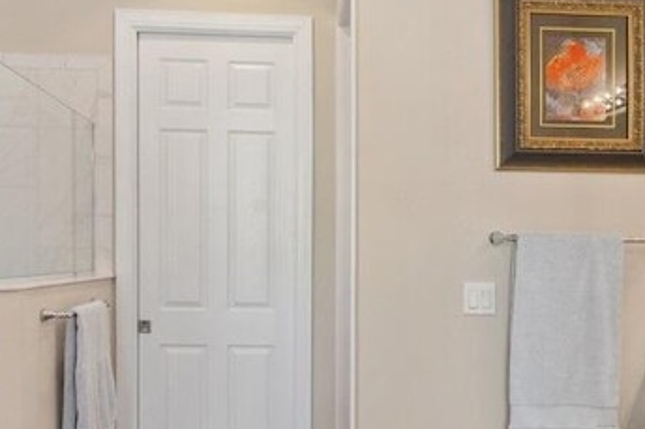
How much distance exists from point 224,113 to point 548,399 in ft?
6.86

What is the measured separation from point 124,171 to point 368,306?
5.38 ft

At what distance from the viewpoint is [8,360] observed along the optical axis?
2086 millimetres

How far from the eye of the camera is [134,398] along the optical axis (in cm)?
314

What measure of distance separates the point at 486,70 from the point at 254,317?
67.6 inches

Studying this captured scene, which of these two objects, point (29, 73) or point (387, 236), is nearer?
point (387, 236)

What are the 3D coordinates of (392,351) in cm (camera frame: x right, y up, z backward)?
(24, -47, -212)

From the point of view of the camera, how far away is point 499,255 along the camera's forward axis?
2.15m

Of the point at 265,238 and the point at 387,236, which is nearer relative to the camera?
the point at 387,236

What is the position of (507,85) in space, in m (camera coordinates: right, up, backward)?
(0.64, 0.44, -2.17)

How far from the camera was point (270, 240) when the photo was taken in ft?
10.6

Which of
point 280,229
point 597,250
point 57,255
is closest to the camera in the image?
point 597,250

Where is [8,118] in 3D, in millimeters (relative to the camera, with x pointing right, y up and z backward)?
(-1225, 368, -2538)

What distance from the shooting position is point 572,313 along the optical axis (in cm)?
207

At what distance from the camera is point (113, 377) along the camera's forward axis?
289 centimetres

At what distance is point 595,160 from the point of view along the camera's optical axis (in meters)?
2.17

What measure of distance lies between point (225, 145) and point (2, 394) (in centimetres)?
162

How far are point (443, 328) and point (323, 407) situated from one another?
4.07 ft

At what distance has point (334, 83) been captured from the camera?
10.6 feet

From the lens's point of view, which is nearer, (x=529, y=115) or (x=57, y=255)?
(x=529, y=115)

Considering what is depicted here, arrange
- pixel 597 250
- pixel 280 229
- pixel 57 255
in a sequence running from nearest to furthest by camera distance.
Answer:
1. pixel 597 250
2. pixel 57 255
3. pixel 280 229

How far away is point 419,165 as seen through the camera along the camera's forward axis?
2.16 meters

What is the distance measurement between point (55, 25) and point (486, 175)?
2.30 metres
